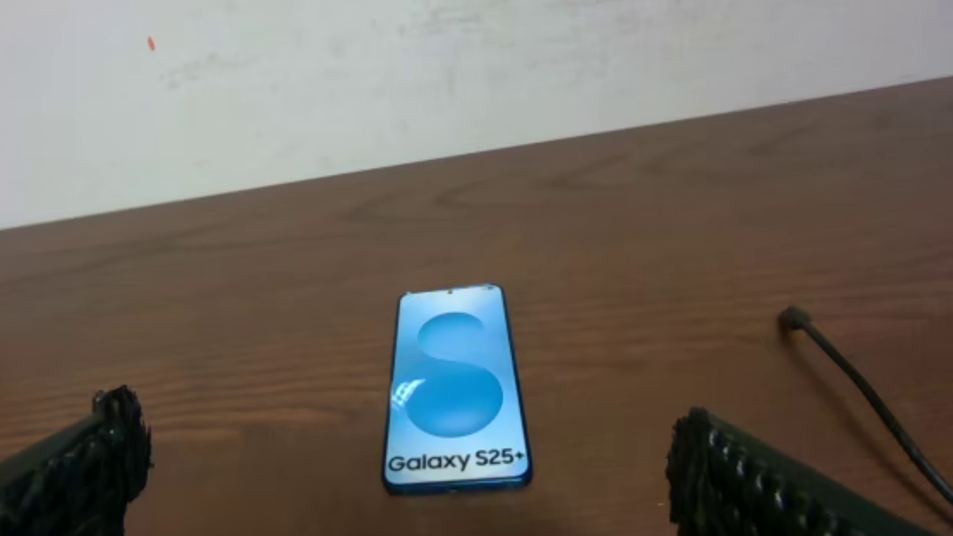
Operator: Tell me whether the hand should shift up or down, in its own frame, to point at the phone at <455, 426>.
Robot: Down
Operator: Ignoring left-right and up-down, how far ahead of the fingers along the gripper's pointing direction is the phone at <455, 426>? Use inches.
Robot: Approximately 6.0 in
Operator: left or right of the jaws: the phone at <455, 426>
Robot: Right
